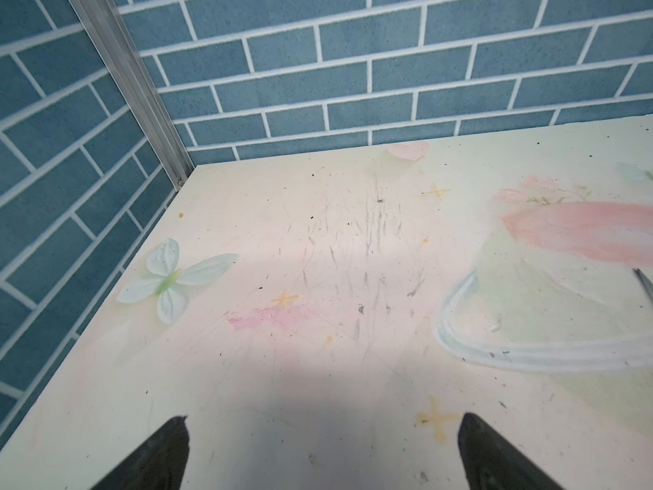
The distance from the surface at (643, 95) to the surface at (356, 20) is 37.7 centimetres.
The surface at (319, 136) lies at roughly 42.1 centimetres from the camera.
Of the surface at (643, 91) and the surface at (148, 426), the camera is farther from the surface at (643, 91).
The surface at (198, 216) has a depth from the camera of 34.6 centimetres.
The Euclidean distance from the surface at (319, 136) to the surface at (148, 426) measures 37.7 centimetres.
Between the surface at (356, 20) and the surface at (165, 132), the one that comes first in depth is the surface at (356, 20).
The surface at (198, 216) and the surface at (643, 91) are 58.3 centimetres apart.
